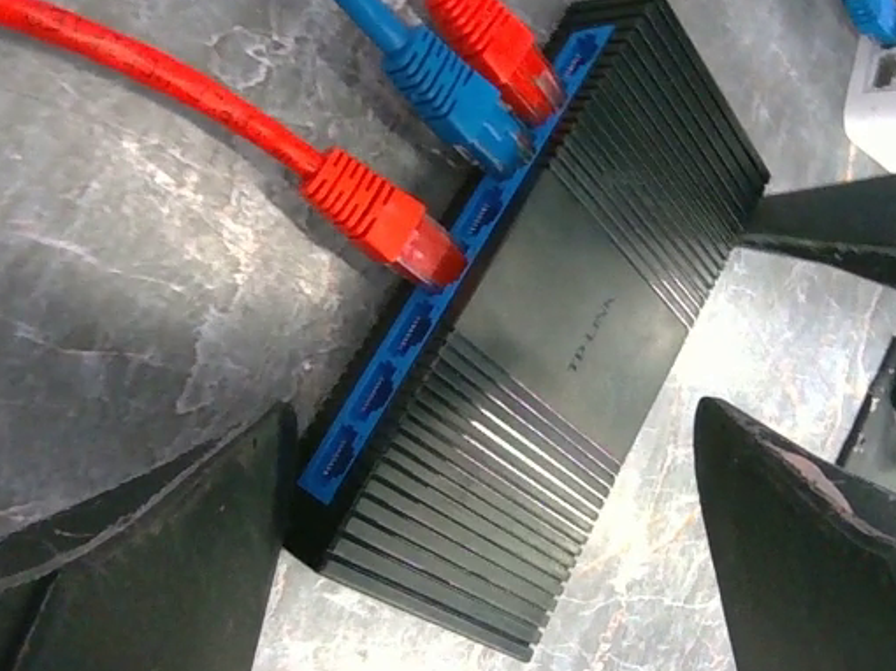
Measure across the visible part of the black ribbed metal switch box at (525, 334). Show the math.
True size: about 13.7 cm
Endpoints: (391, 603), (680, 26)
Apparent size = sqrt((680 - 391)^2 + (603 - 26)^2) = 645 px
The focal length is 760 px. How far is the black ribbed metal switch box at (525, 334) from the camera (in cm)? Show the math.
Distance from the camera = focal length * true size / apparent size = 760 * 13.7 / 645 = 16.1 cm
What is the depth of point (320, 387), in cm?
15.7
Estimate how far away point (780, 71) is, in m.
0.249
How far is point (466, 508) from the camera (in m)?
0.153
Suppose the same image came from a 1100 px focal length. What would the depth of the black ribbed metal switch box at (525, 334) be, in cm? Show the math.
Distance from the camera = focal length * true size / apparent size = 1100 * 13.7 / 645 = 23.4 cm
